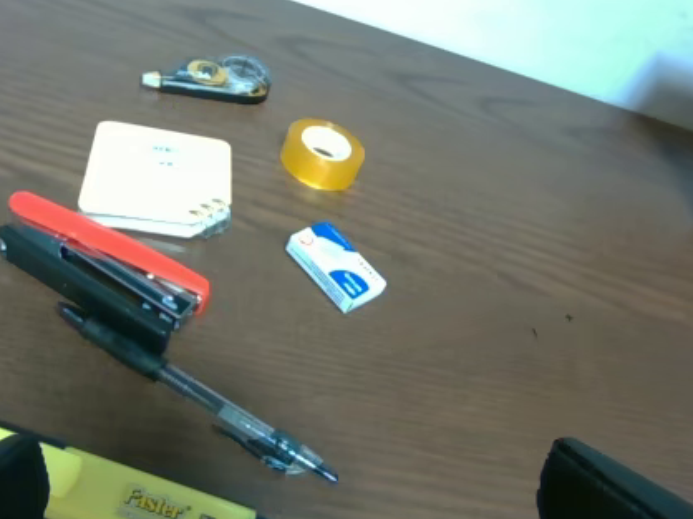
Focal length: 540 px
Q: Who's closer to the camera, the pen seen at <269, 441> or the tape roll seen at <324, 153>?
A. the pen
B. the tape roll
A: A.
Q: Estimate the tape roll seen at <324, 153>'s real width, not how big it looks in the image.
A. 3.6 inches
B. 1.1 inches
C. 2.0 inches
A: C.
Q: So how far away from us is the yellow highlighter in this picture?
A. 7.5 inches
B. 13.6 inches
A: A.
